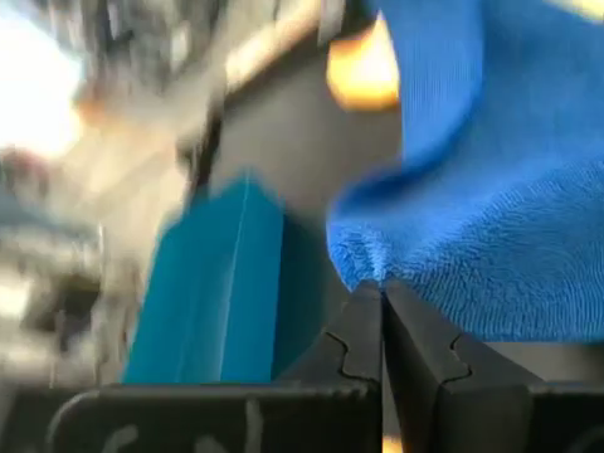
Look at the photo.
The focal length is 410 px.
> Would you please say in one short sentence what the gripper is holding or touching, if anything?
The gripper appears to be holding the edge of a blue cloth.
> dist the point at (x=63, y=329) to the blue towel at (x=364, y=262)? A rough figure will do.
331 cm
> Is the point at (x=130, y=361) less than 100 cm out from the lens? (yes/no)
yes
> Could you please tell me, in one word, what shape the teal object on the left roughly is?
Rectangular
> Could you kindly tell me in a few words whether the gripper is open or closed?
Closed, or very nearly so.
